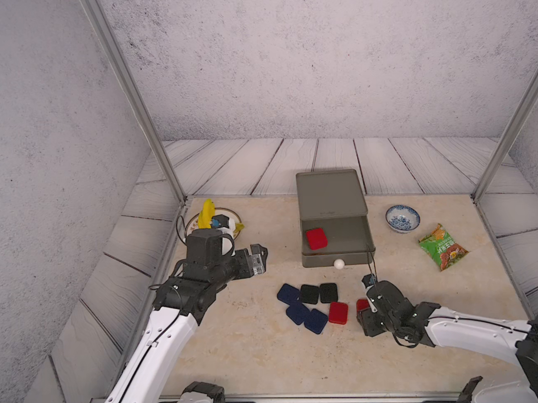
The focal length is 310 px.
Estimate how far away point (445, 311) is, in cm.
61.1
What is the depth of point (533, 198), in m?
0.961
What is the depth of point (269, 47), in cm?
86.1
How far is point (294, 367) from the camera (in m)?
0.828
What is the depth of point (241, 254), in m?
0.672
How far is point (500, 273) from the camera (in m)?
1.021
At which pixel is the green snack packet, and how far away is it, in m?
(439, 244), 1.012 m
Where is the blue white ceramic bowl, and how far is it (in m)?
(403, 219), 1.138 m
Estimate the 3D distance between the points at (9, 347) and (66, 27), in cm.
67.5
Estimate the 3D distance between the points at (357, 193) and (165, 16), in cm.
69.5
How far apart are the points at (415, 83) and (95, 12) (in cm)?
86.4
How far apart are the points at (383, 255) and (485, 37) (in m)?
0.688
